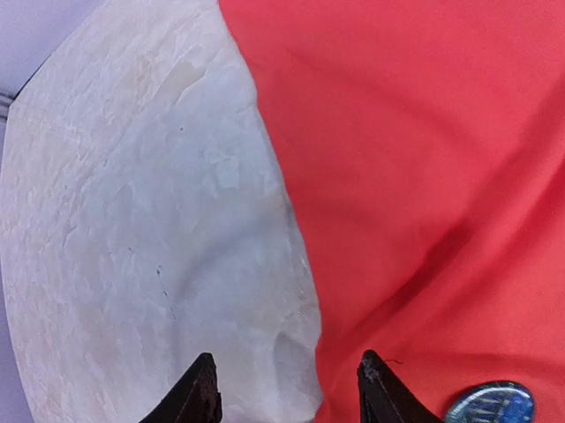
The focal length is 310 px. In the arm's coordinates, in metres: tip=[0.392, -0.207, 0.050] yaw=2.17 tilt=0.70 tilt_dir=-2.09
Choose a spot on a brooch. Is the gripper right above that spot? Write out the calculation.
Brooch: at (490, 406)
Going straight down, the gripper lands at: (318, 338)
Error right in the image ≈ 0.079 m
Error up in the image ≈ -0.035 m
Image right, in the arm's axes = (cos(yaw), sin(yaw)) = (cos(2.17), sin(2.17)) = (-0.564, 0.826)
Image up, in the arm's axes = (-sin(yaw), cos(yaw)) = (-0.826, -0.564)
Move = error right × image right + error up × image up = 0.079 × (-0.564, 0.826) + (-0.035) × (-0.826, -0.564) = (-0.016, 0.085) m
Target = tip + move = (0.392, -0.207) + (-0.016, 0.085) = (0.376, -0.122) m
Length of the move = √((-0.016)² + 0.085²) = 0.086 m
Lined up (within 0.02 m)? 0.086 ≥ 0.02, so no
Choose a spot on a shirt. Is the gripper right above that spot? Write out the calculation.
Shirt: at (415, 175)
Going straight down, the gripper lands at: (318, 338)
Error right in the image ≈ 0.046 m
Error up in the image ≈ 0.069 m
Image right, in the arm's axes = (cos(yaw), sin(yaw)) = (cos(2.17), sin(2.17)) = (-0.564, 0.826)
Image up, in the arm's axes = (-sin(yaw), cos(yaw)) = (-0.826, -0.564)
Move = error right × image right + error up × image up = 0.046 × (-0.564, 0.826) + 0.069 × (-0.826, -0.564) = (-0.083, -0.001) m
Target = tip + move = (0.392, -0.207) + (-0.083, -0.001) = (0.309, -0.208) m
Length of the move = √((-0.083)² + (-0.001)²) = 0.083 m
Lined up (within 0.02 m)? 0.083 ≥ 0.02, so no
